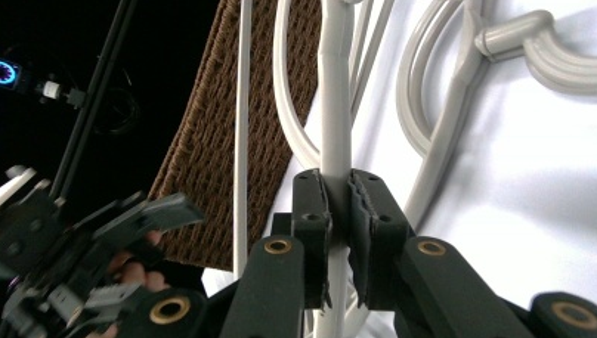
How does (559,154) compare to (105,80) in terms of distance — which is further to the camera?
(105,80)

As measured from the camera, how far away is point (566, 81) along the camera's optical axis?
0.433ft

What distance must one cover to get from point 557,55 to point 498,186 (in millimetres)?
61

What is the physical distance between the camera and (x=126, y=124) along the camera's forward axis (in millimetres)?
989

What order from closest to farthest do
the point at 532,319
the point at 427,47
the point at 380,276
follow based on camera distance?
the point at 532,319, the point at 380,276, the point at 427,47

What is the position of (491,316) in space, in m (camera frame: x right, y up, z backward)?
(0.031, -0.023, -0.050)

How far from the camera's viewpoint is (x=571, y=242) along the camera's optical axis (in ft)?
0.39

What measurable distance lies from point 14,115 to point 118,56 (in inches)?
12.68

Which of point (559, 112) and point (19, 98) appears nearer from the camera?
point (559, 112)

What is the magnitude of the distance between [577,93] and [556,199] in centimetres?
4.5

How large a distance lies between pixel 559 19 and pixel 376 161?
0.13 meters

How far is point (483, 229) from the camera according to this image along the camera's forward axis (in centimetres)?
14.9

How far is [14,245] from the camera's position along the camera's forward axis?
8.31 inches

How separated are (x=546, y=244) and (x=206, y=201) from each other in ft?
0.99

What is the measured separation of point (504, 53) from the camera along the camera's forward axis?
159 millimetres

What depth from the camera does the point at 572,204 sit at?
0.398ft

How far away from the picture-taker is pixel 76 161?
0.95 meters

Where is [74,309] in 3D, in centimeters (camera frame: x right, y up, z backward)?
(-13.3, -8.4, -19.1)

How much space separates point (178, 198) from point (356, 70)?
17.9 centimetres

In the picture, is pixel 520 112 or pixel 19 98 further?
pixel 19 98

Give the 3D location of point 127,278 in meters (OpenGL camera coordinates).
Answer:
(-0.132, -0.085, -0.249)

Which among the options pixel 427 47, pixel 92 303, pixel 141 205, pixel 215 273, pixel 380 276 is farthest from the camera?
pixel 215 273

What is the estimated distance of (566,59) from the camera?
0.13 meters
